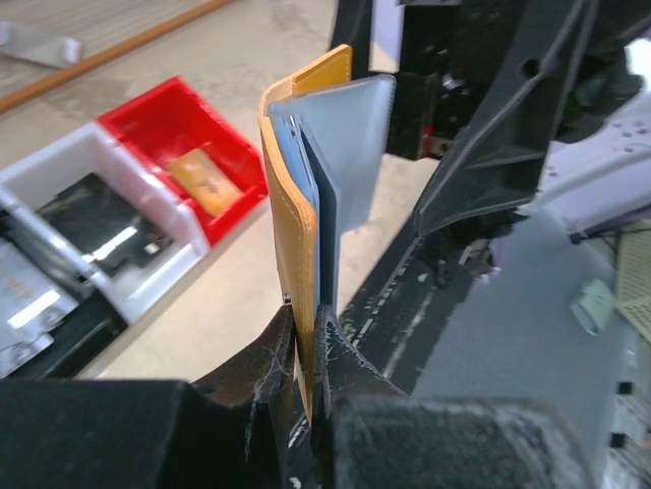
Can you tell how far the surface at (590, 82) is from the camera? 7.9 inches
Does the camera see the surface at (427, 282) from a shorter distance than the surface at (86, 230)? No
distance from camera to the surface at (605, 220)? 33.1 inches
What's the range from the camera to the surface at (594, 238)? 36.7 inches
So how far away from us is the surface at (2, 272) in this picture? 15.5 inches
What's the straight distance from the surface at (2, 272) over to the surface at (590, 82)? 20.3 inches
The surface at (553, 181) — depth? 21.5 inches
